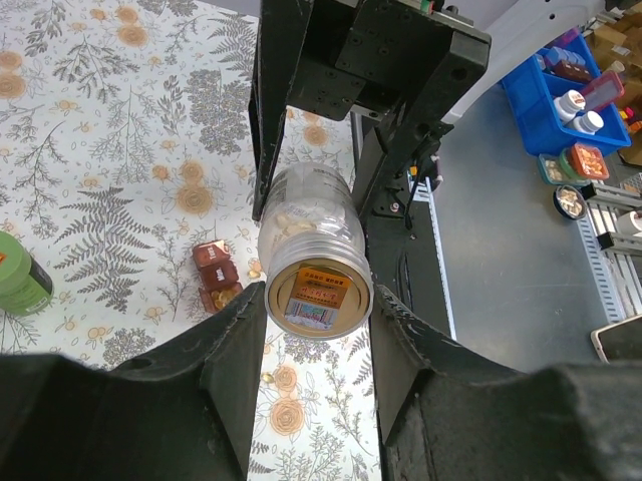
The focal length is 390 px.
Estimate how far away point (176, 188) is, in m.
0.503
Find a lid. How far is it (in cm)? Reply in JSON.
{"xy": [317, 298], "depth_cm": 14.0}
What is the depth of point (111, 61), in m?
0.542
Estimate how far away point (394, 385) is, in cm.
10.0
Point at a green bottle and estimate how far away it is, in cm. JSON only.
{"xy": [25, 283], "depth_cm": 33.9}
